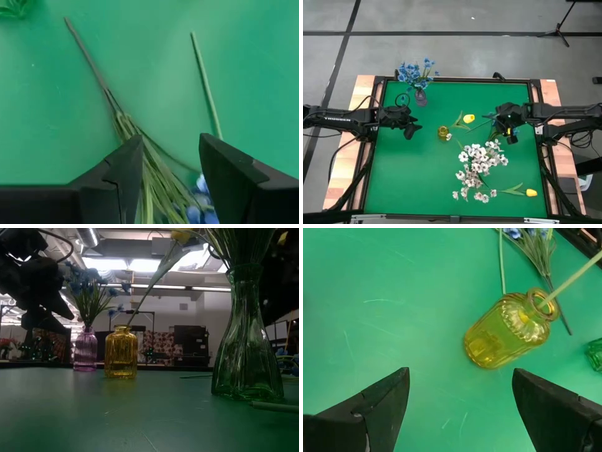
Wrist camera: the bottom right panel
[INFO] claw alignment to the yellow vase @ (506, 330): Right: 2.1in, up: 0.1in
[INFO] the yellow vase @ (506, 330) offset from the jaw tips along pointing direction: 3.3in
